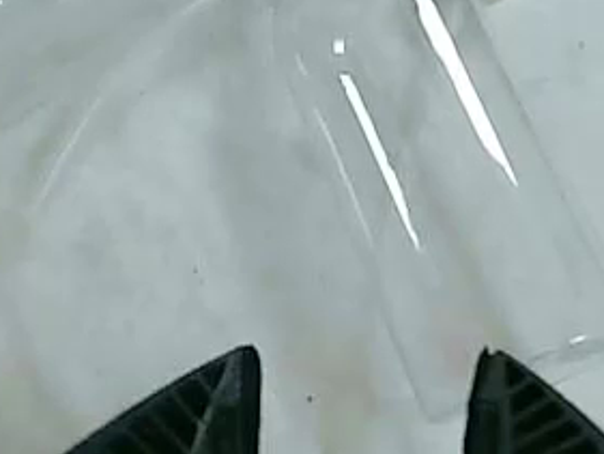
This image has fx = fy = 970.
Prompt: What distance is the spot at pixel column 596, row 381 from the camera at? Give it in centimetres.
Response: It's about 20.0 centimetres away.

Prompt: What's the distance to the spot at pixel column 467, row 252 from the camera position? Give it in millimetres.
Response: The depth is 208 millimetres.

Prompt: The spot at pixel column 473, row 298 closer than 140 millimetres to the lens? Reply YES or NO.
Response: NO

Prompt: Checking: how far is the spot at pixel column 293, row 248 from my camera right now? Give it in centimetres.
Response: Around 20.1 centimetres.

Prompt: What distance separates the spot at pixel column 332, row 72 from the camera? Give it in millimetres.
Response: 223 millimetres, roughly.

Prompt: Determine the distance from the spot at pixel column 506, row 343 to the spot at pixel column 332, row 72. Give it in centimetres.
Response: Roughly 7.3 centimetres.

